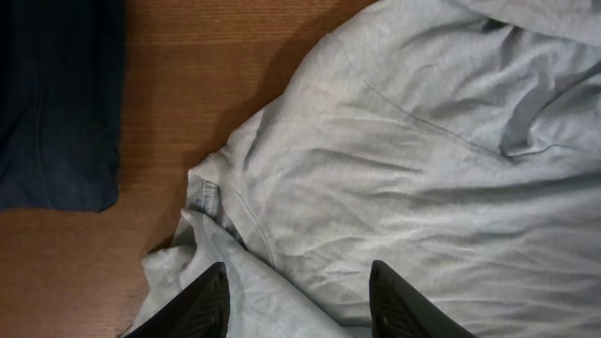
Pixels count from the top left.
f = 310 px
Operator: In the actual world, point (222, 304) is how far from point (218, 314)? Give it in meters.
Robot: 0.004 meters
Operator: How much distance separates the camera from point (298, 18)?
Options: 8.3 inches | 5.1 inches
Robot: 8.3 inches
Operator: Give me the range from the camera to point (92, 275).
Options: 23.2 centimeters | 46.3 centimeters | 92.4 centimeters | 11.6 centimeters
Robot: 23.2 centimeters
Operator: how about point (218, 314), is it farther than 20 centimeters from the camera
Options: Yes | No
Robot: No
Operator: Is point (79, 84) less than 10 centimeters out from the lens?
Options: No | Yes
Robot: No
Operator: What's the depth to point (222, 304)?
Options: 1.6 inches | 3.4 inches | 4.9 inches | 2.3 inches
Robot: 3.4 inches
